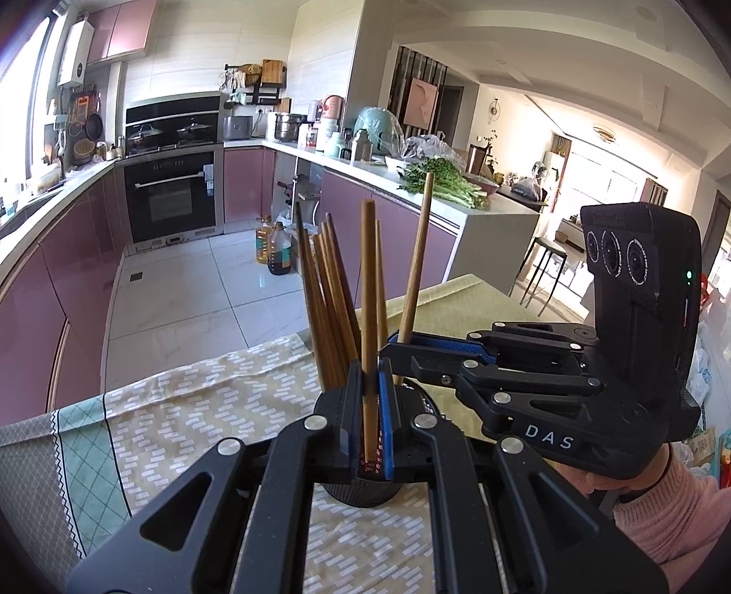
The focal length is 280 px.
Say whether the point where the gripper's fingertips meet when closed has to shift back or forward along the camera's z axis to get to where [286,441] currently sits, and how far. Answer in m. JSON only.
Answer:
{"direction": "back", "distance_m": 0.061}

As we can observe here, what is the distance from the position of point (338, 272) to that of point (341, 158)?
124.9 cm

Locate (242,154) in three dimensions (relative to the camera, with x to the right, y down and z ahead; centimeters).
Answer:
(-99.0, -111.3, 187.0)

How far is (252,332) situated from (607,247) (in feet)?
4.751

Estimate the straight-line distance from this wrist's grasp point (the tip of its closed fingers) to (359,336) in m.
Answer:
0.067

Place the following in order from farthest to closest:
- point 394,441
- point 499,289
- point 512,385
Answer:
1. point 499,289
2. point 512,385
3. point 394,441

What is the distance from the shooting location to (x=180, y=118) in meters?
1.574

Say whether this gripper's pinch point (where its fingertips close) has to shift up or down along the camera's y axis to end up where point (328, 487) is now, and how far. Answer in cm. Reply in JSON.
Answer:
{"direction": "down", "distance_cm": 13.1}

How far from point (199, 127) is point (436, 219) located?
209.5 cm

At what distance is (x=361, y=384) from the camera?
104mm

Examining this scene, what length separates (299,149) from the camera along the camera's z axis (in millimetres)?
1452

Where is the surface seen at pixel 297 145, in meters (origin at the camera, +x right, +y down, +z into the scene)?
(-0.476, -1.014, 1.673)

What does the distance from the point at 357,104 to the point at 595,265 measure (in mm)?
1880

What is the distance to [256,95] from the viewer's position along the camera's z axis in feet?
6.591

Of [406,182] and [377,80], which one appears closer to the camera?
[406,182]

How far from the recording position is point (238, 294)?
156.6 cm

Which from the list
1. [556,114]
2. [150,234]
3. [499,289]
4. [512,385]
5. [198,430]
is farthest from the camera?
[556,114]

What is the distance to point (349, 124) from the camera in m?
1.588

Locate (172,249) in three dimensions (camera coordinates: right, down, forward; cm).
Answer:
(-156.6, -36.6, 183.5)

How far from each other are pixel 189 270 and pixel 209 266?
149 mm

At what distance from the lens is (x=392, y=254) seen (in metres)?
1.008

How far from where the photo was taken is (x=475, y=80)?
333.0cm

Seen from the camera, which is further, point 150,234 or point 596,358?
point 150,234

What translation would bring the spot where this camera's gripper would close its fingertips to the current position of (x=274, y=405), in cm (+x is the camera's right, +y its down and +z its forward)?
(-9.8, 8.2, 13.9)

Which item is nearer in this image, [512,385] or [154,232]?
[512,385]

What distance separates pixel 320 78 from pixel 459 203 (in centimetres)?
170.0

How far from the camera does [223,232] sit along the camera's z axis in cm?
215.4
